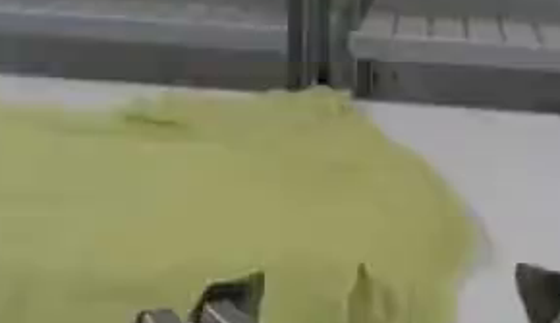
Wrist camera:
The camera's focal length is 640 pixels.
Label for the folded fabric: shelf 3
Please tell me the depth of pixel (165,233) as seen from the camera. [metres]
0.36
Okay, how far behind pixel (224,215) does pixel (487,35) sit? [metres]
0.61
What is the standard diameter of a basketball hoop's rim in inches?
A standard basketball rim is 18 inches across.
Is it the case that pixel (174,10) is closer to the camera than pixel (37,200)? True or false?
False.
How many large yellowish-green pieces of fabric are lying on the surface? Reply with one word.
One
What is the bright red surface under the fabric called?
The surface under the fabric is white, not bright red.
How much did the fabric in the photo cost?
Can't tell from the photo.
What's farther from the viewpoint: the shirt at (66,250) or pixel (255,188)?
pixel (255,188)
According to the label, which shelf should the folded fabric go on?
The folded fabric should go on shelf 3.
